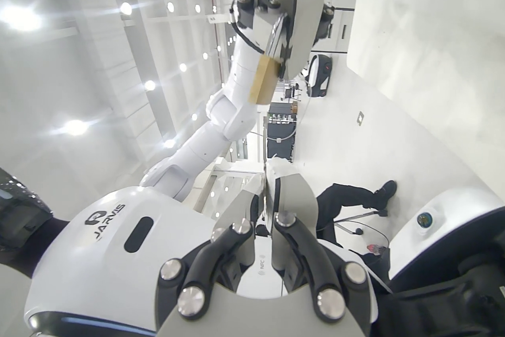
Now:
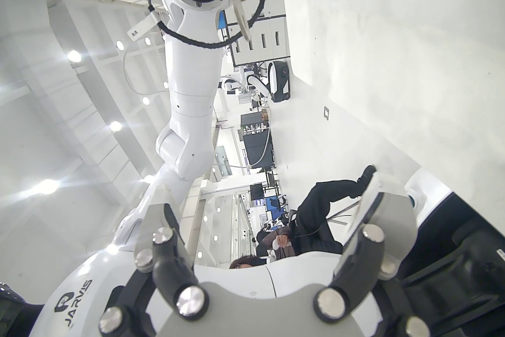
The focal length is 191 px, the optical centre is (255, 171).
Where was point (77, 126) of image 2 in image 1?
[115, 77]
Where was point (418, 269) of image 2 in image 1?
[414, 287]
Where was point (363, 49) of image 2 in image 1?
[434, 49]
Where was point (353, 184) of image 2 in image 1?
[370, 194]
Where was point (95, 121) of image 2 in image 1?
[133, 76]
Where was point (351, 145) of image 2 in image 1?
[377, 156]
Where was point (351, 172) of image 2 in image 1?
[370, 182]
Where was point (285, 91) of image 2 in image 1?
[322, 87]
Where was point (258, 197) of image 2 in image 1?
hidden
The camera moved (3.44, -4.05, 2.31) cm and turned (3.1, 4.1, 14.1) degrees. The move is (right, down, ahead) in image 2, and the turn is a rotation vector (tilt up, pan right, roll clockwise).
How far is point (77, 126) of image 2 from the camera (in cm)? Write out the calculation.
Match in image 1: (115, 77)
Lens distortion: too large to triangulate
Estimated depth ≈ 286.5 cm
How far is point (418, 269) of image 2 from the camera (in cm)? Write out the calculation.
Match in image 1: (414, 287)
Lens distortion: too large to triangulate
Estimated depth ≈ 58.4 cm
